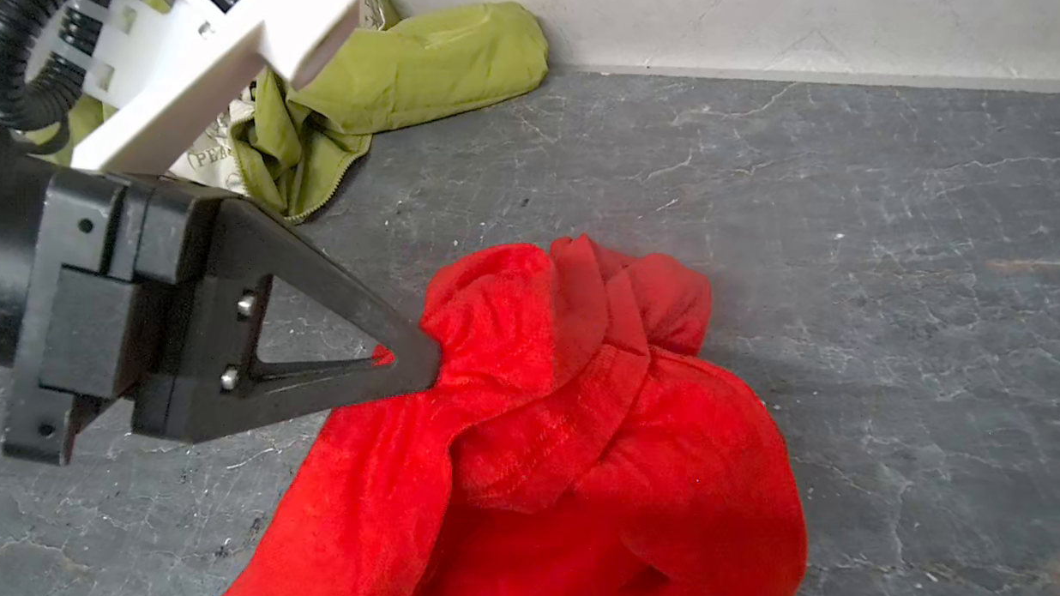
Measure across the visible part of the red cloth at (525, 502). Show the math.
Real size ≈ 19.9 cm
Edges: (280, 503), (799, 502)
Apparent size = sqrt((799 - 280)^2 + (503 - 502)^2) = 519 px
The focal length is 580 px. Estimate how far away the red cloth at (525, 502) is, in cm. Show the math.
Distance from the camera = focal length * real size / apparent size = 580 * 19.9 / 519 = 22.2 cm
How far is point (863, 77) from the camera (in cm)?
47.7
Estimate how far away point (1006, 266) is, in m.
0.34
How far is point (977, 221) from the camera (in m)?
0.36
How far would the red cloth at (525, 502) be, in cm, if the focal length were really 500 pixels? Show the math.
Distance from the camera = focal length * real size / apparent size = 500 * 19.9 / 519 = 19.2 cm
